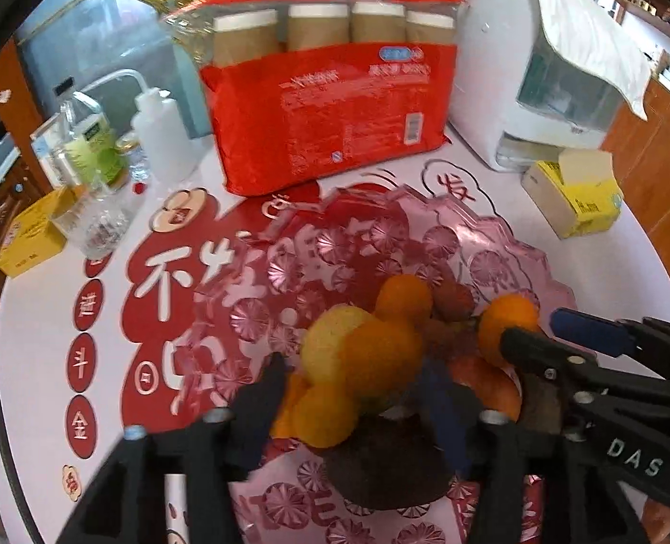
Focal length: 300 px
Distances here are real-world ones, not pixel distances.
distance from the spot at (119,274) to the spot at (533,167) is roughly 515 millimetres
Weighing the spot at (404,104) against the spot at (499,169) for camera distance, the nearer is the spot at (404,104).
From where the picture was taken, the spot at (119,274) is about 263 millimetres away.
Measured from the camera, the spot at (306,404) is 131 millimetres away.
Seen from the camera, the spot at (533,167) lies at a depth of 301 millimetres.
